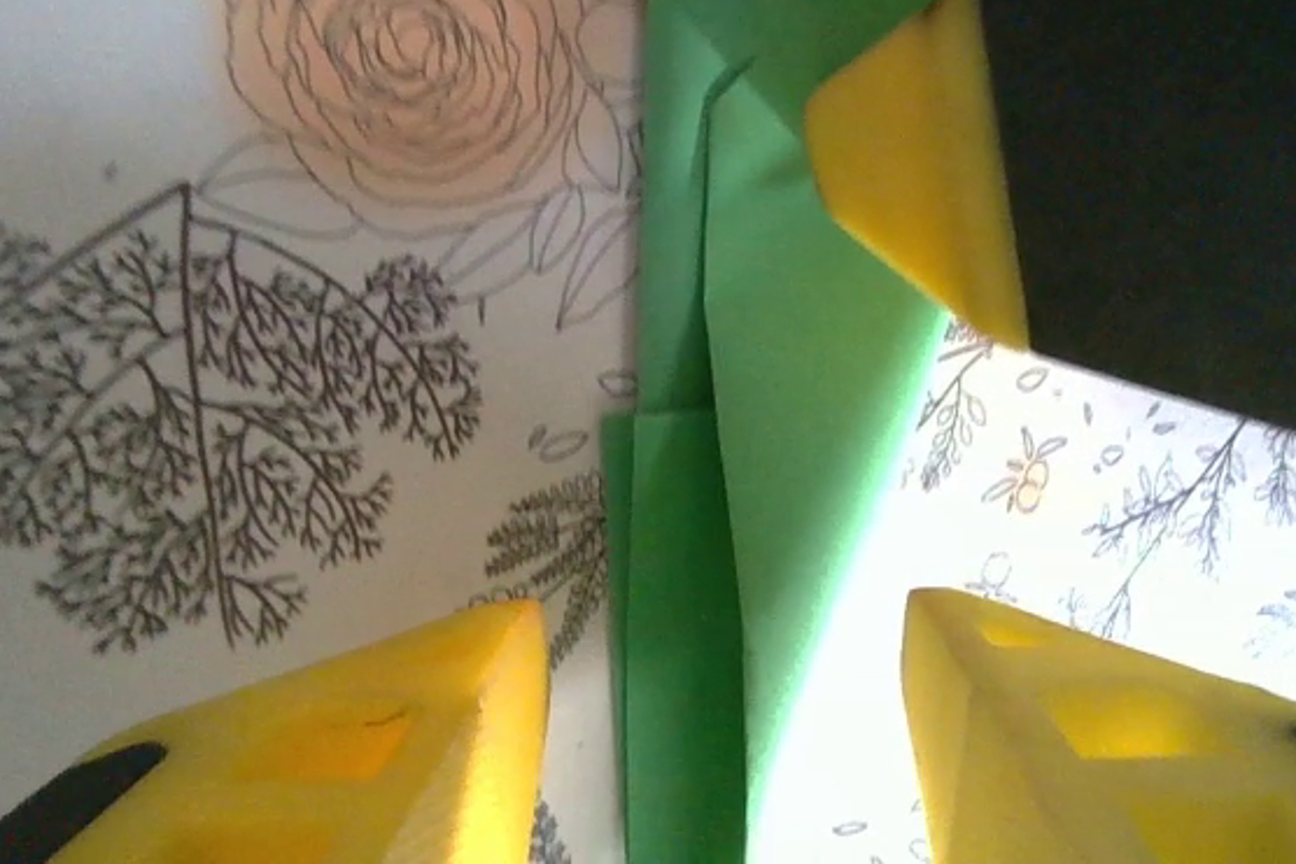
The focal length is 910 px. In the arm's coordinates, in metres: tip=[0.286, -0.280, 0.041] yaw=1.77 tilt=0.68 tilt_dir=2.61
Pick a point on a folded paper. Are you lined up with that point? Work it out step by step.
Folded paper: at (737, 445)
Where the gripper would land if lowered straight down: (637, 585)
Gap right in the picture: about 0.014 m
Gap up in the picture: about 0.017 m
Picture right, in the arm's axes = (cos(yaw), sin(yaw)) = (cos(1.77), sin(1.77)) = (-0.198, 0.980)
Picture up, in the arm's axes = (-sin(yaw), cos(yaw)) = (-0.980, -0.198)
Move = gap right * picture right + gap up * picture up = 0.014 * (-0.198, 0.980) + 0.017 * (-0.980, -0.198) = (-0.019, 0.010) m
Target = tip + move = (0.286, -0.280) + (-0.019, 0.010) = (0.267, -0.270) m
Distance to move = sqrt((-0.019)^2 + 0.010^2) = 0.021 m
Lined up (within 0.02 m)? 0.021 >= 0.02, so no
